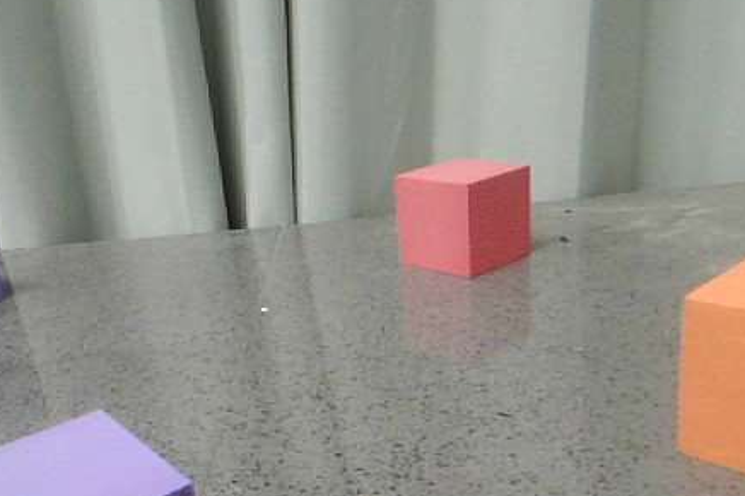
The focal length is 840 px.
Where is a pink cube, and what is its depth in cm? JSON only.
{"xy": [462, 211], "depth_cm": 51.0}
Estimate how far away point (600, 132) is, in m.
0.68
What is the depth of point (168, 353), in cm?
46.1
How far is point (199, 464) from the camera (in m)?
0.34
